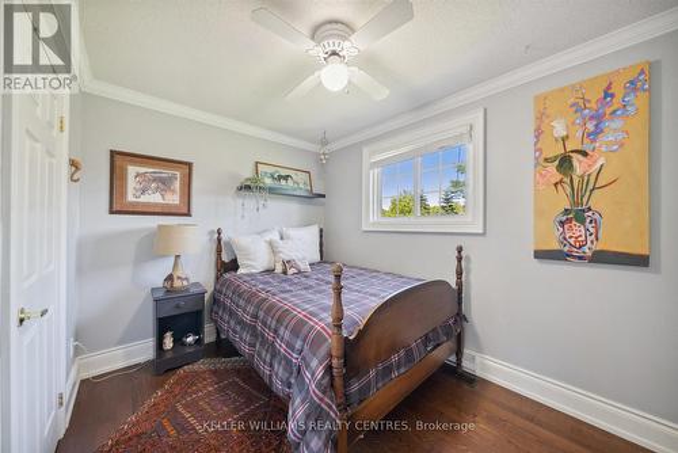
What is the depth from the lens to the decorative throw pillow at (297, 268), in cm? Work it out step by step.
Opposite edges: (281, 267), (310, 266)
Actual size across the view: about 31.0 cm
Size in pixels = sqrt((310 - 281)^2 + (267 - 266)^2) = 29 px
Focal length: about 260 px
Distance from the camera = focal length * actual size / size in pixels = 260 * 31.0 / 29 = 277.9 cm
